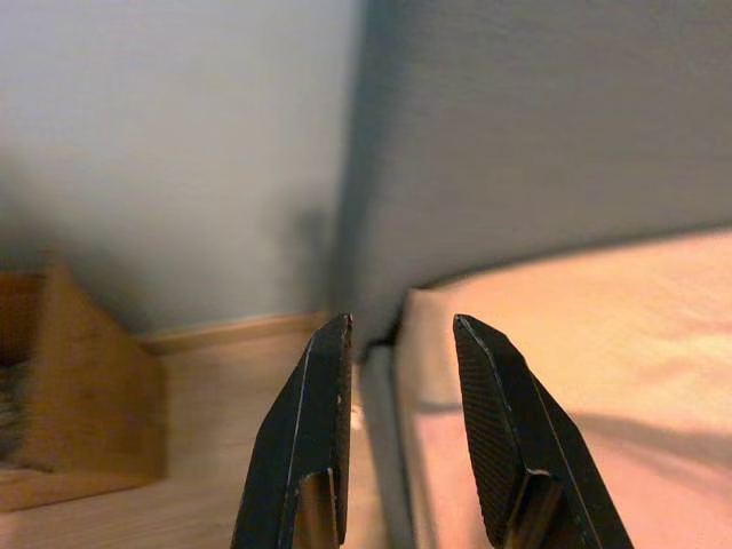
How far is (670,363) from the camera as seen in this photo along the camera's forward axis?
392 millimetres

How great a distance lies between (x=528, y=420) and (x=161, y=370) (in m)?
0.850

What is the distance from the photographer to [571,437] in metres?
0.075

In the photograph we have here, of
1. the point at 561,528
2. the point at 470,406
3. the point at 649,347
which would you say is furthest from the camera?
the point at 649,347

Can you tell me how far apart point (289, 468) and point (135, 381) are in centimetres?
78.9

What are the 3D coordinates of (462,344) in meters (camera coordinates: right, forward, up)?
(0.023, 0.107, -0.017)

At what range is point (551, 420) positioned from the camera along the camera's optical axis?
0.253ft

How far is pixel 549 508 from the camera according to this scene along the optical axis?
69 mm

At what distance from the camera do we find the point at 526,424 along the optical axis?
75 mm

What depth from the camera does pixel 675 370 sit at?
389mm

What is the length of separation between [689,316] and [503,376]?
1.395ft

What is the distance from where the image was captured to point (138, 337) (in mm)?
844

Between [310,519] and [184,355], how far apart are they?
0.825 metres

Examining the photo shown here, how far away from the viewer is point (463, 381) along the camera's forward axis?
4.11 inches

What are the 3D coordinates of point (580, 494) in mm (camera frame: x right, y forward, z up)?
(31, 66, -32)

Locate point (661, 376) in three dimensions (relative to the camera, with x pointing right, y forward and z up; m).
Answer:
(0.248, 0.384, -0.087)

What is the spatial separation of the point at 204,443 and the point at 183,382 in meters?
0.110

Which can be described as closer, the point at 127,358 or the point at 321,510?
the point at 321,510

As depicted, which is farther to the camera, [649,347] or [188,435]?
[188,435]

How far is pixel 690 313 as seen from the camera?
416 millimetres

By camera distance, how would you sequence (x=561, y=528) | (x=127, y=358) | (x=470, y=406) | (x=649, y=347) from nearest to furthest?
(x=561, y=528) → (x=470, y=406) → (x=649, y=347) → (x=127, y=358)
